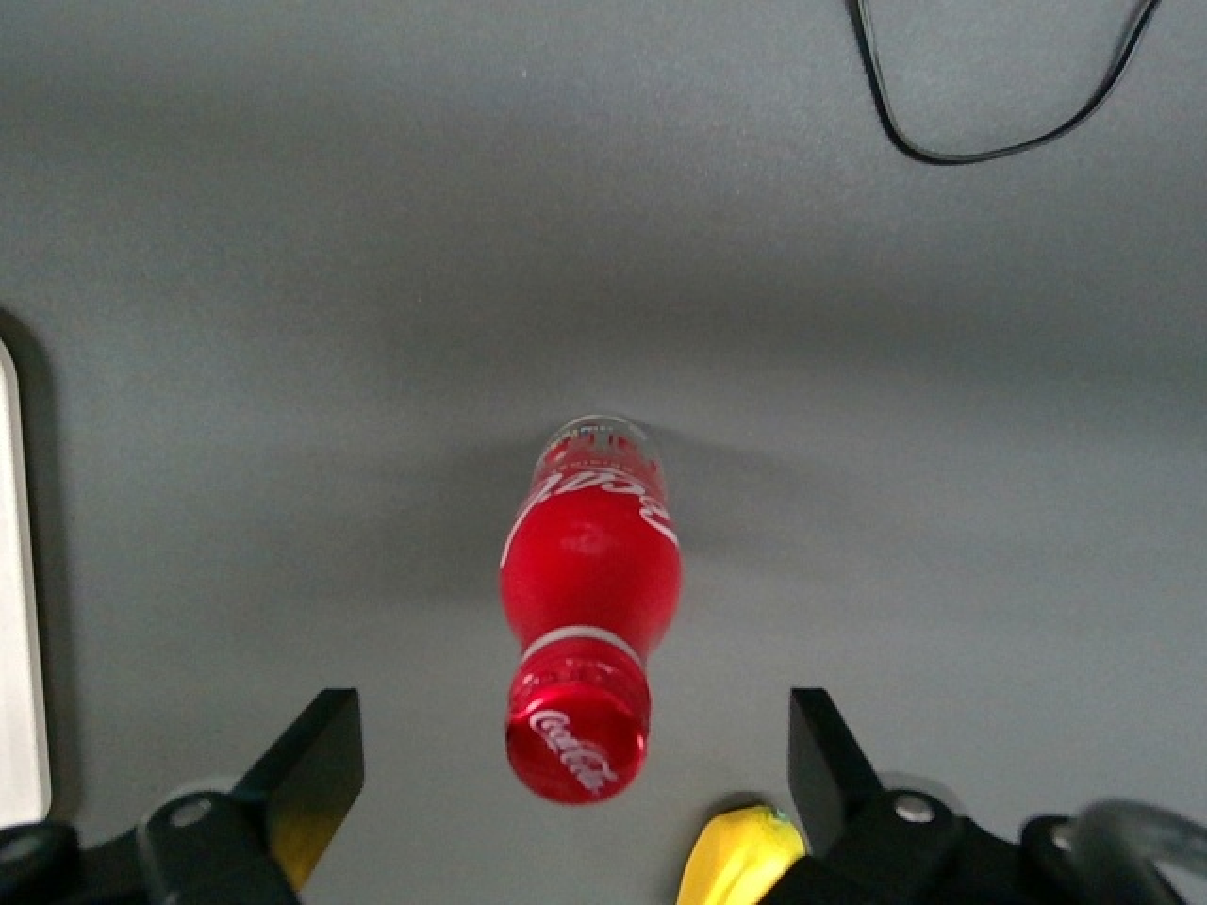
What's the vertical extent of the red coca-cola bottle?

I'd say 18.1 cm.

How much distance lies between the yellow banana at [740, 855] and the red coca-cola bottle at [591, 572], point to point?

Just about 21.3 cm.

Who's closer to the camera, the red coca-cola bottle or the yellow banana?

It looks like the red coca-cola bottle is nearer.

